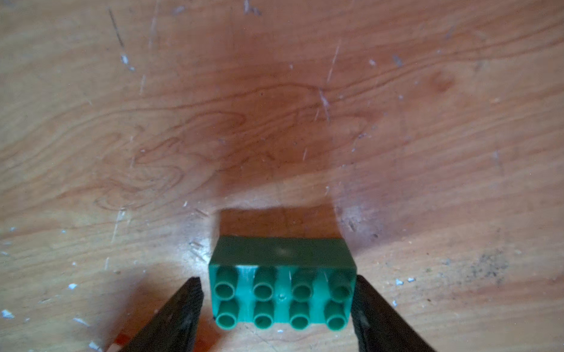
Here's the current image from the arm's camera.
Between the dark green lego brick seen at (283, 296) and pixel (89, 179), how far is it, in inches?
4.2 inches
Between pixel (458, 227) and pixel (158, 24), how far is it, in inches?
6.4 inches
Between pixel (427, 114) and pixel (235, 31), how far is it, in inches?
3.4 inches
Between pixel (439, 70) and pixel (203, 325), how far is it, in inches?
6.9 inches
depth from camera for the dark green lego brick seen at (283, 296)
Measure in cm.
9.1 centimetres
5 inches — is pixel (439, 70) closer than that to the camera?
Yes
